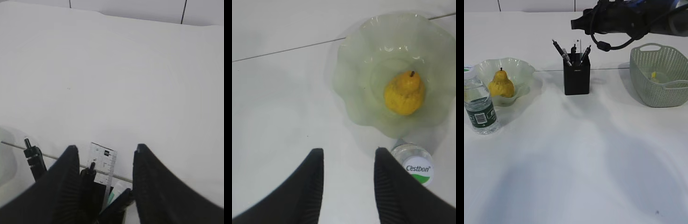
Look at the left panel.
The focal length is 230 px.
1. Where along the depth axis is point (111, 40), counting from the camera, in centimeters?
I'd estimate 65.0 cm.
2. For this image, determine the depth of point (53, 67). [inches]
21.9 in, roughly.
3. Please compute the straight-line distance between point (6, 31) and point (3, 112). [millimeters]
About 375 mm, straight-line.
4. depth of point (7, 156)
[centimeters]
Roughly 37.8 cm.
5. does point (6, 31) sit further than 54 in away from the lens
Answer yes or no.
No
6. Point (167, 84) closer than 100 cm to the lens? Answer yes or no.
Yes
